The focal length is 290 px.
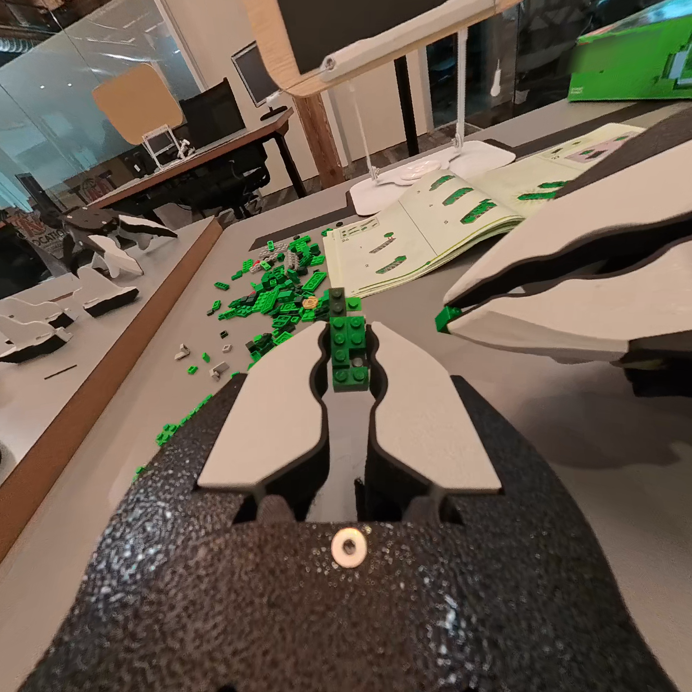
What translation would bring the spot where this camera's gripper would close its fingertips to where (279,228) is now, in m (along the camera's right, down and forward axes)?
(-0.117, -0.196, 0.363)

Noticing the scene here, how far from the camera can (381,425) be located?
3.04 inches

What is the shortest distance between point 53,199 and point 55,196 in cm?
8.5

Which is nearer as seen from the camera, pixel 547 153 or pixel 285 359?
pixel 285 359

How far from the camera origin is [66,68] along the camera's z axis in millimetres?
2866

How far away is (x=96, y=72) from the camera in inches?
114.10

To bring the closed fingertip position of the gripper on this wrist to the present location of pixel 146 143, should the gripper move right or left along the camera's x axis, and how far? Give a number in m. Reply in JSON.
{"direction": "left", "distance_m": 1.040}

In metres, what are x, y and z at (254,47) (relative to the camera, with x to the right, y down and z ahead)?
(-0.674, -2.193, 2.132)

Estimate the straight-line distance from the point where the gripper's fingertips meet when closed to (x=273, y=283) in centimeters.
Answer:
23.6

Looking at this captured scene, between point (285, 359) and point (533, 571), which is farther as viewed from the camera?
point (285, 359)

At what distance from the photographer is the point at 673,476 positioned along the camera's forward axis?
122mm

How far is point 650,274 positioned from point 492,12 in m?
0.436

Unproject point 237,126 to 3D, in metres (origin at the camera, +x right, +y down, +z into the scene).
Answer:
(-0.816, -1.649, 2.179)

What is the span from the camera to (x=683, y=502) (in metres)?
0.116

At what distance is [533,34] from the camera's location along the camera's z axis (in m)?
2.235

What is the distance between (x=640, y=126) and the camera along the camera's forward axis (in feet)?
1.127

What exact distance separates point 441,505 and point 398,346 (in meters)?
0.057

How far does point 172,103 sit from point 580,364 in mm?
1999

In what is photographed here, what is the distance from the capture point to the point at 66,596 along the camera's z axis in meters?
0.169

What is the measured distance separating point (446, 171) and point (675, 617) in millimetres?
416

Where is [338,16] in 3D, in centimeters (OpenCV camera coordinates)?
(-0.8, -37.7, 33.2)

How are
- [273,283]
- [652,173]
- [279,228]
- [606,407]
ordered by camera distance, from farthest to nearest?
[279,228] > [273,283] > [606,407] > [652,173]

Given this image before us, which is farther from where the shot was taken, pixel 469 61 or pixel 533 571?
pixel 469 61

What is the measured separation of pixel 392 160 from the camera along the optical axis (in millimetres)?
3001

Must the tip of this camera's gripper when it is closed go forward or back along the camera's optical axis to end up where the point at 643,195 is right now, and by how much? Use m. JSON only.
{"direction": "back", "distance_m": 0.048}

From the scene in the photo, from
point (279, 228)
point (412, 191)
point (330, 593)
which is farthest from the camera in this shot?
point (279, 228)

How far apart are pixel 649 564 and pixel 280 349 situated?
158 millimetres
